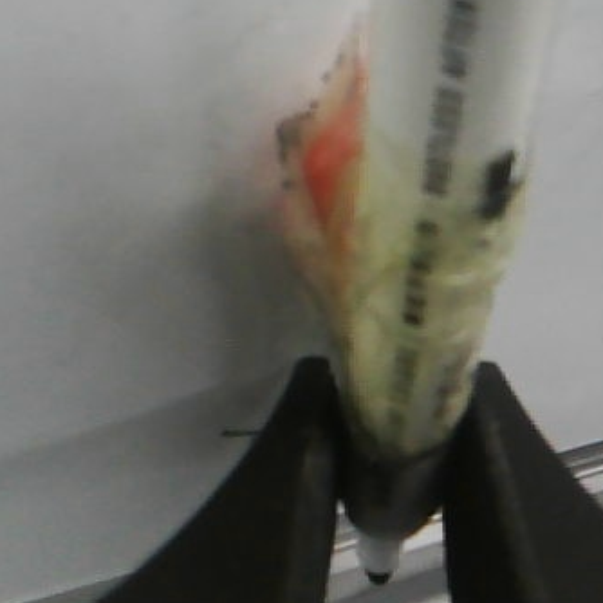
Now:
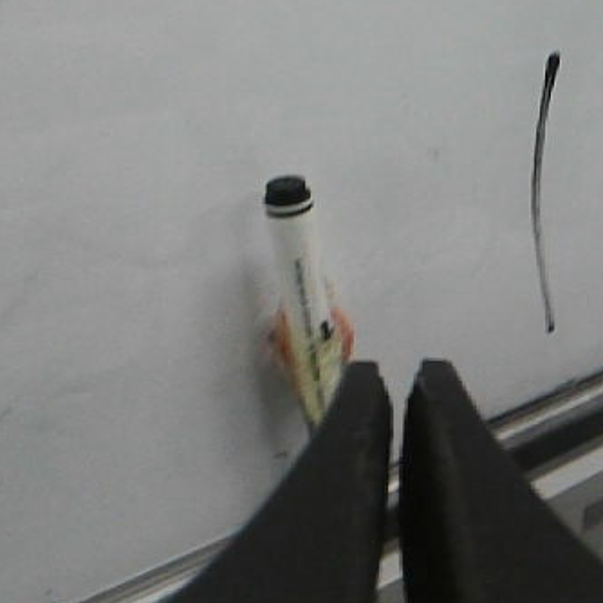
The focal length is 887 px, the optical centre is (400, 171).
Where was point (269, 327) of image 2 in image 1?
[290, 109]
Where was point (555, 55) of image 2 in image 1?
out of view
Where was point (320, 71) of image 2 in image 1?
out of view
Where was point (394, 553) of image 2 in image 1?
on the gripper
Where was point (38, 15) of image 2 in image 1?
out of view
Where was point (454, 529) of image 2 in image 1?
on the gripper
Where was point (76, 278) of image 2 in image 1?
out of view
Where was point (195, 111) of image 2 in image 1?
out of view
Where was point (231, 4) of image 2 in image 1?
out of view
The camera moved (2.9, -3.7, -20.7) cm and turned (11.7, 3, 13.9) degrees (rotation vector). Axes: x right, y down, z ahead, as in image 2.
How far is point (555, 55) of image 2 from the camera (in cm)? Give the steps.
Same point in image 1: out of view, so can't triangulate
Depth ≈ 33.8 cm
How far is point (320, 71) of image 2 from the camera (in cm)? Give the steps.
Same point in image 1: out of view, so can't triangulate
Depth ≈ 28.6 cm
